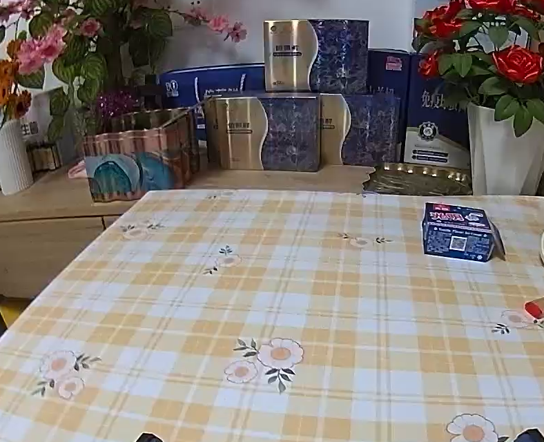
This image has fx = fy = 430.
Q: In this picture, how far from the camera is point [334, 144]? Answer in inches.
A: 36.6
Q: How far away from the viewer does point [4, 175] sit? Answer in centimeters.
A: 101.0
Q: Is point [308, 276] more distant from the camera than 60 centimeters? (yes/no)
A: No
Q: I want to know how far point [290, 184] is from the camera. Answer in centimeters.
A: 84.3
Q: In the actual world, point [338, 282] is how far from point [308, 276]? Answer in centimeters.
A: 3.6
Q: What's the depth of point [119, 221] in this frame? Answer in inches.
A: 25.7
